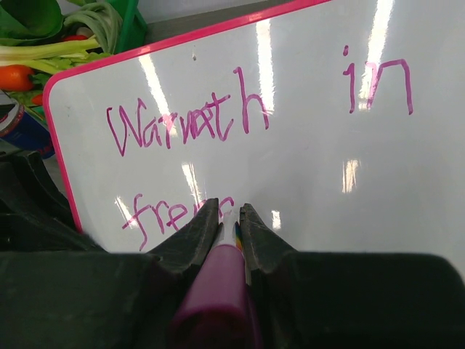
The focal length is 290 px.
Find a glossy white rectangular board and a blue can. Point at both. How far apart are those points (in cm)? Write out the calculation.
Glossy white rectangular board: at (338, 94), depth ≈ 17.7 cm
Blue can: at (19, 129), depth ≈ 34.3 cm
Difference across the image ≈ 32.6 cm
Depth difference = 34.3 − 17.7 = 16.6 cm
Distance = √(difference across the image² + depth difference²) = √(32.6² + 16.6²) = 36.6 cm
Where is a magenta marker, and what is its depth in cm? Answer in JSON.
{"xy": [215, 316], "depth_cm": 5.2}
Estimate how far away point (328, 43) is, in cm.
17.3
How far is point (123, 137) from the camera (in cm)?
22.5
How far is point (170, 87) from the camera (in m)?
0.206
